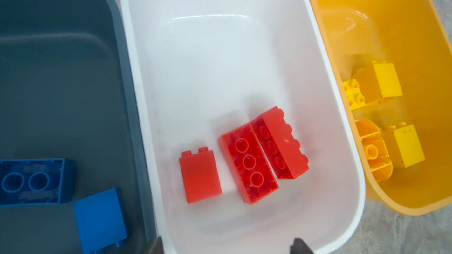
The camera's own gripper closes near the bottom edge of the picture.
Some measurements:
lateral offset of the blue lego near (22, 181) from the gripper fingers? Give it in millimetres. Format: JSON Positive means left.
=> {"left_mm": 149}
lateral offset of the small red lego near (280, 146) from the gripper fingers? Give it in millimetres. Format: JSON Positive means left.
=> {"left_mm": -53}
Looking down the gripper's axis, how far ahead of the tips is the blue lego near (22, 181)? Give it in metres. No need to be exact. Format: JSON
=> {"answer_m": 0.07}
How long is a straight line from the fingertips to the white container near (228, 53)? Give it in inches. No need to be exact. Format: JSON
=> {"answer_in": 8}
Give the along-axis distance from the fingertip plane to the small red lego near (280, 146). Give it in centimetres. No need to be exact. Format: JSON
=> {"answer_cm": 11}
